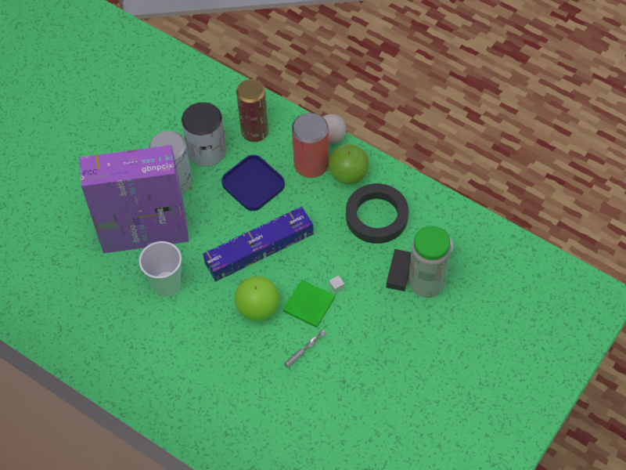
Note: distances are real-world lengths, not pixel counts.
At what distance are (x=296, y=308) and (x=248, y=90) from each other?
40.8 centimetres

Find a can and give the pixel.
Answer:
[204, 134]

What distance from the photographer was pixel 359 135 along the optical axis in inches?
129.53

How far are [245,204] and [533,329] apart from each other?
1.851 feet

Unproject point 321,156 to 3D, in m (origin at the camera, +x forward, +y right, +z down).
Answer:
(2.293, 0.016, -0.143)

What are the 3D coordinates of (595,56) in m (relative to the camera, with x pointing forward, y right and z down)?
(3.407, 0.765, -0.483)

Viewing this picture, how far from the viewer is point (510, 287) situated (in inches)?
87.48

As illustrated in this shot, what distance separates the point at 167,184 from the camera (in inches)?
83.15

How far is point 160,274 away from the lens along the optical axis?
2245 millimetres

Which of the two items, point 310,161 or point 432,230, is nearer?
point 432,230

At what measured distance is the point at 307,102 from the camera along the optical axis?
3347 mm

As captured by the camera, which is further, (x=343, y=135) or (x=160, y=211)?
(x=343, y=135)

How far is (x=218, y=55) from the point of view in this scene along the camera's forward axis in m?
3.433

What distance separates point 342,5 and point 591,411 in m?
1.336

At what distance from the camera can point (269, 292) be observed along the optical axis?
7.062ft

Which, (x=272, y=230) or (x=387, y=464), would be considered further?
(x=272, y=230)

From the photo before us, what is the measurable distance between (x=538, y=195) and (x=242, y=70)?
2.838 feet

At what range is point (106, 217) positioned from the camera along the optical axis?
7.123 ft
